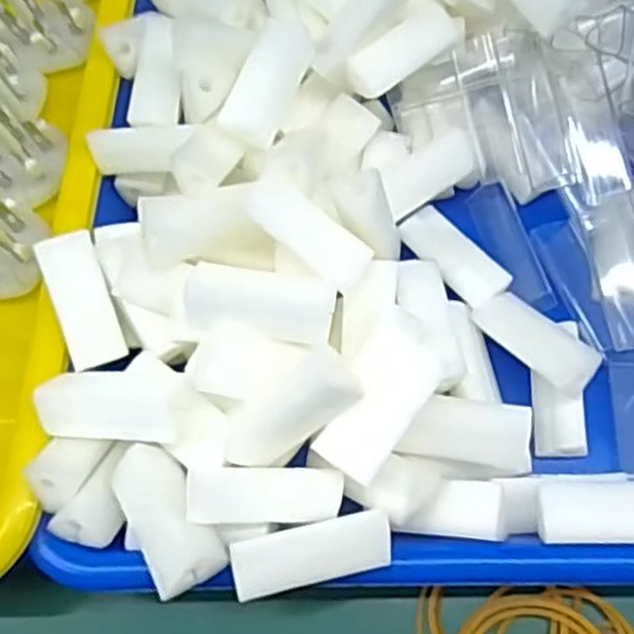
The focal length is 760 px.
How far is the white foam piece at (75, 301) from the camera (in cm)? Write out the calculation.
Edges: (59, 235), (103, 365)
True size ~ 4.6 cm
Apparent size = sqrt((103 - 59)**2 + (365 - 235)**2) = 137 px
Depth = focal length * true size / apparent size = 760 * 4.6 / 137 = 25.5 cm
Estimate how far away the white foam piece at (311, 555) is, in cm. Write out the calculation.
Edges: (232, 575), (391, 534)
True size ~ 4.7 cm
Apparent size = sqrt((391 - 232)**2 + (575 - 534)**2) = 164 px
Depth = focal length * true size / apparent size = 760 * 4.7 / 164 = 21.8 cm
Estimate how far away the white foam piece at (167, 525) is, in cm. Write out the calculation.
Edges: (126, 450), (200, 584)
True size ~ 4.6 cm
Apparent size = sqrt((200 - 126)**2 + (584 - 450)**2) = 153 px
Depth = focal length * true size / apparent size = 760 * 4.6 / 153 = 22.8 cm
